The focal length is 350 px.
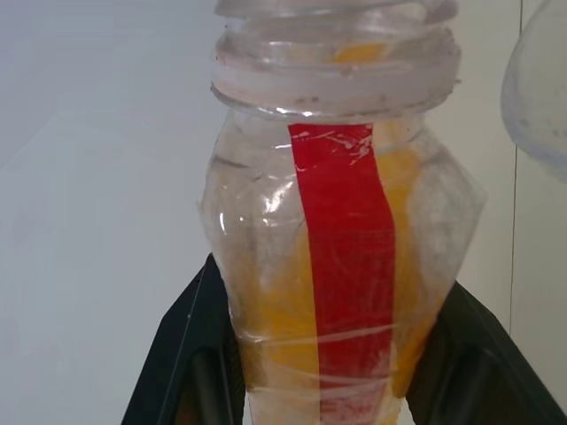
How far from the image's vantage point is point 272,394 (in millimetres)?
69

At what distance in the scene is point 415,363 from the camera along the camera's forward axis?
0.225ft

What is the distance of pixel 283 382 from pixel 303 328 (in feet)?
0.046

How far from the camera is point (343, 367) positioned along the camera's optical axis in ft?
0.210

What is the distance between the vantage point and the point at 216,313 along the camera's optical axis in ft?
0.209

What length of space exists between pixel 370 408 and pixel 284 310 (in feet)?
0.096

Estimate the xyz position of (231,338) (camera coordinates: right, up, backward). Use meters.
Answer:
(-0.010, -0.023, -0.063)

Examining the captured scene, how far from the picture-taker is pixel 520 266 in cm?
25.4

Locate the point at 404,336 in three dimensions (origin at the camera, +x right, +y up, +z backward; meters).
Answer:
(0.021, -0.023, -0.064)

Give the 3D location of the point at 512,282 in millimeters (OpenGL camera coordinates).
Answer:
(165, -51, -255)

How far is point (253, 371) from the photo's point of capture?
0.223 feet

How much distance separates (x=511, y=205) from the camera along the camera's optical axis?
0.271 metres

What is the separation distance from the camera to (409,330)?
0.064m

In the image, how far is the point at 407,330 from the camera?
0.064m

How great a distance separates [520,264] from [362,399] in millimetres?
243

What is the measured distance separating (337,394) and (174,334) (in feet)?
0.108
